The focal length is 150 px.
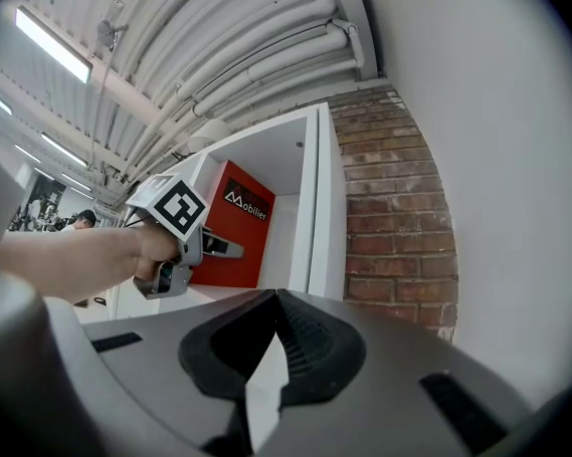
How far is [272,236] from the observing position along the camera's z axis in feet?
1.473

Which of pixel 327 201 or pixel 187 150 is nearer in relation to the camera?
pixel 327 201

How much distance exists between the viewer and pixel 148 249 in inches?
5.88

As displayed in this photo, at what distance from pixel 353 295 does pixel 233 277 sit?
0.993ft

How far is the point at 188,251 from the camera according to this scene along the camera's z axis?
0.178 metres

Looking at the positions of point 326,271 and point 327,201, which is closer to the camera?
point 326,271

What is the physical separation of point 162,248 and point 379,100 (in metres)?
0.914

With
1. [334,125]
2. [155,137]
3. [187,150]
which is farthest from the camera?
[155,137]

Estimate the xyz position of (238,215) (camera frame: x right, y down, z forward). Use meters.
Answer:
(-0.107, -0.029, 0.334)

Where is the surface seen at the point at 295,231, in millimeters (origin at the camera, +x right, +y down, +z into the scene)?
(25, 9, 425)

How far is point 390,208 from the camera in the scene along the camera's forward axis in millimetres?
391

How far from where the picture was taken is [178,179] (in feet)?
0.518

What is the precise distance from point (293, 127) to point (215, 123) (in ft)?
1.965

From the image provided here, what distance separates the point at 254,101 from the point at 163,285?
0.985 meters

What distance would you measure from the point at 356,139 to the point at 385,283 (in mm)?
505

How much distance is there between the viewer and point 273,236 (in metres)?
0.447

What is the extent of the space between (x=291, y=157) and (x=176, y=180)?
9.09 inches

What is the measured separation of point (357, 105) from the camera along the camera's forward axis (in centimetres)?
55.0

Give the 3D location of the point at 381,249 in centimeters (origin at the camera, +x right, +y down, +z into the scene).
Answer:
(25.5, 5.8, 37.5)

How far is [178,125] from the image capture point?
2.803ft

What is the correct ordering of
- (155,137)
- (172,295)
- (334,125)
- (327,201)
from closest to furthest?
(327,201)
(172,295)
(334,125)
(155,137)

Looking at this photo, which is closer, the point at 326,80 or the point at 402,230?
the point at 402,230

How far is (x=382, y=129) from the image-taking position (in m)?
0.466
